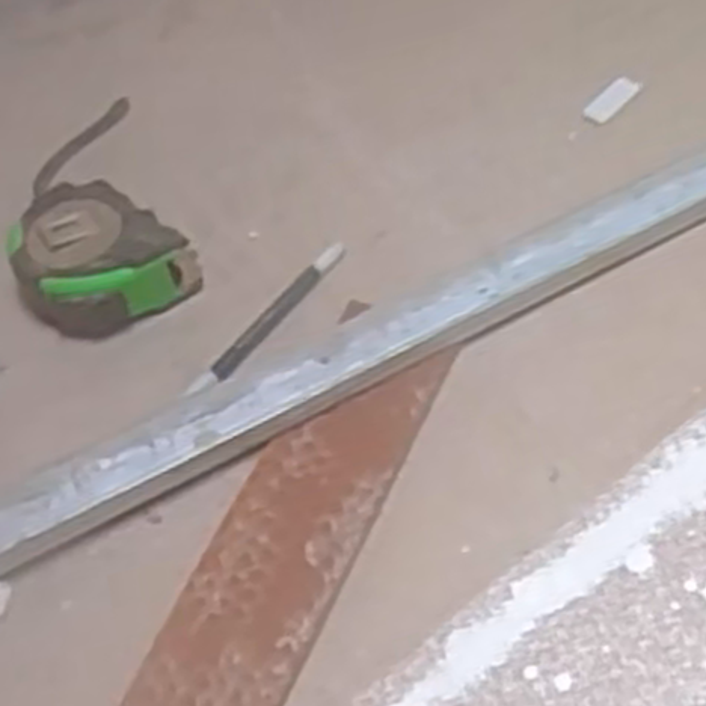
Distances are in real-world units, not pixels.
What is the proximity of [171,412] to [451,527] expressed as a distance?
0.497ft

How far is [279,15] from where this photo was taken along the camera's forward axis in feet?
2.70

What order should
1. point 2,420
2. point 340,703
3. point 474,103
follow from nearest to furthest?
point 340,703
point 2,420
point 474,103

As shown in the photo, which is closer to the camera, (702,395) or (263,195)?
(702,395)

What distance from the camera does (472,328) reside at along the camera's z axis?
2.102ft

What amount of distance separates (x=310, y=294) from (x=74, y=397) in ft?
0.45

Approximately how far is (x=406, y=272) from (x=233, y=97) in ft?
0.60

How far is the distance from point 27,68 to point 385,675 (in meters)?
0.50

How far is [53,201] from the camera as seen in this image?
0.70 m

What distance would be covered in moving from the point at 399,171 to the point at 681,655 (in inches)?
13.33

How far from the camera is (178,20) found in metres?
0.83

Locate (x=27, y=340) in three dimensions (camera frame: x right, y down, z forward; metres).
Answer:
(-0.180, -0.007, 0.691)

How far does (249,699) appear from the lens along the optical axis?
0.54 meters

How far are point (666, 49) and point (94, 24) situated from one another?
39.0cm

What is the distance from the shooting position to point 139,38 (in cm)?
82.7

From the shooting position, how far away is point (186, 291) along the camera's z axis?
2.273 feet

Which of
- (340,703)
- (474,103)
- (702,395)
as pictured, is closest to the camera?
(340,703)

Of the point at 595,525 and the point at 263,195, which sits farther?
the point at 263,195

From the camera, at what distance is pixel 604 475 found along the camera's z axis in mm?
584

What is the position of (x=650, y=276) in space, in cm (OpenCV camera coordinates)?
(16.6, -4.2, 65.9)

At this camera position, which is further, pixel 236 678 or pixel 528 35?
pixel 528 35

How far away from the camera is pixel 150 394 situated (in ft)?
2.14

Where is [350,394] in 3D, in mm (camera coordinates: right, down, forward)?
(-1, 21, 623)
